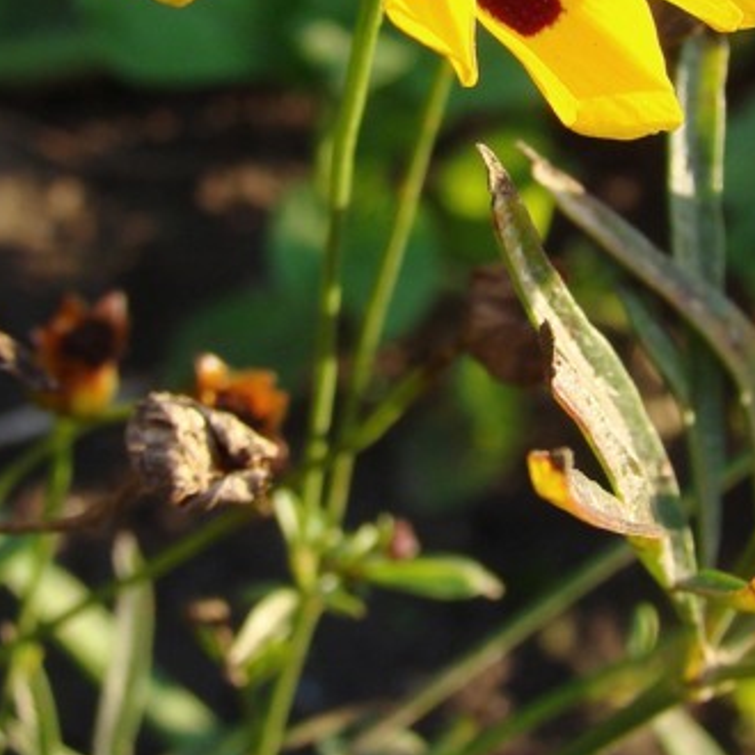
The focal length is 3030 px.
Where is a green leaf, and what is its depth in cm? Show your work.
Location: (598, 392)
Endpoints: (479, 149), (685, 575)
Apparent span = √((685 - 479)² + (575 - 149)²) = 473 px
Actual span ≈ 2.6 cm
Depth = focal length × actual span / apparent span = 3030 × 2.6 / 473 = 16.7 cm
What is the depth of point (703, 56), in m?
0.19
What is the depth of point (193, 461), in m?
0.17
